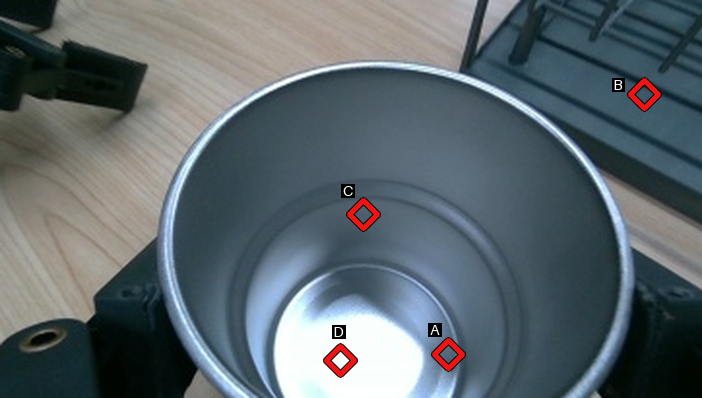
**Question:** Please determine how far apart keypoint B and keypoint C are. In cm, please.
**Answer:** It's about 15.2 cm.

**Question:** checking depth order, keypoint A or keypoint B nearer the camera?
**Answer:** Keypoint A, I think.

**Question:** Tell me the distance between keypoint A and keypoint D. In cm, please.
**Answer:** That's roughly 3.1 cm.

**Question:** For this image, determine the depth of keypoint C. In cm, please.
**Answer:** About 11.6 cm from the camera.

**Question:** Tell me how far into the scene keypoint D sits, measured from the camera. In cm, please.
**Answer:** That's 12.0 cm.

